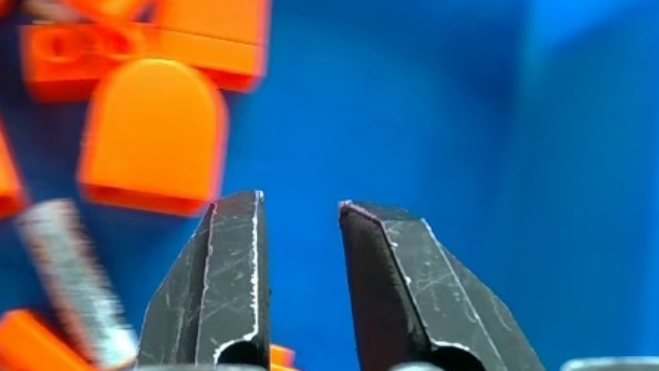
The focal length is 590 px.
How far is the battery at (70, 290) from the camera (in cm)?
15.7
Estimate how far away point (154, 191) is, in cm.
13.8
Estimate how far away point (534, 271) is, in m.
0.187
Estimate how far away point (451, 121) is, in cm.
20.6
